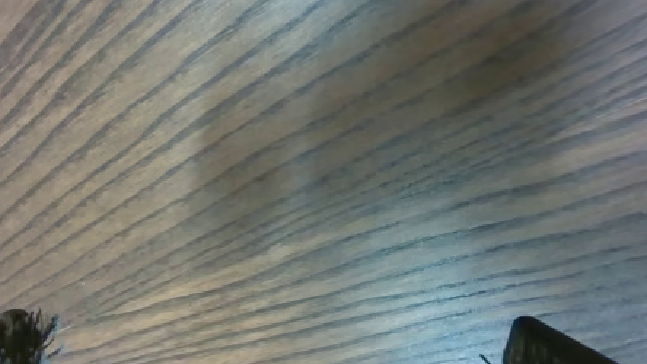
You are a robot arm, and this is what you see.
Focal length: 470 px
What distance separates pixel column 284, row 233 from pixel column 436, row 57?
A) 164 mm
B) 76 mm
B
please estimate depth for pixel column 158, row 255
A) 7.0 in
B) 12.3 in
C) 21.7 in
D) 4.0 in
A
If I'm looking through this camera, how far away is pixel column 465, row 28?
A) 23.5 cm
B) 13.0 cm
B
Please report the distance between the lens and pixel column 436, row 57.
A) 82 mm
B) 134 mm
B
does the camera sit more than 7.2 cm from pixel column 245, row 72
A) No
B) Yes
B
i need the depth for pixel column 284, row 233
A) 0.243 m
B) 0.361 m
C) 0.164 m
C
